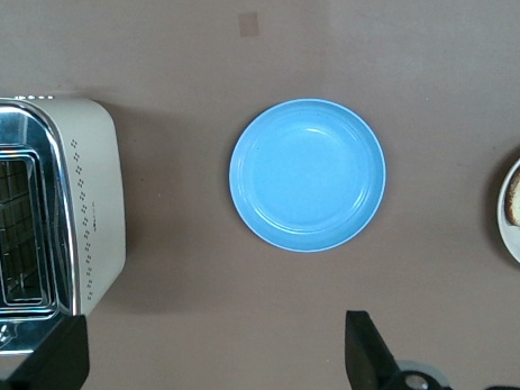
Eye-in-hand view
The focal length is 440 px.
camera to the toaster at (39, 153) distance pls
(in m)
0.391 m
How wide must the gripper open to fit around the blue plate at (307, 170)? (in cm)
19.8 cm
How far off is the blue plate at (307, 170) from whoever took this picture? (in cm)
57.0 cm
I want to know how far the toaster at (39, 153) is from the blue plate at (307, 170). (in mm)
321 mm
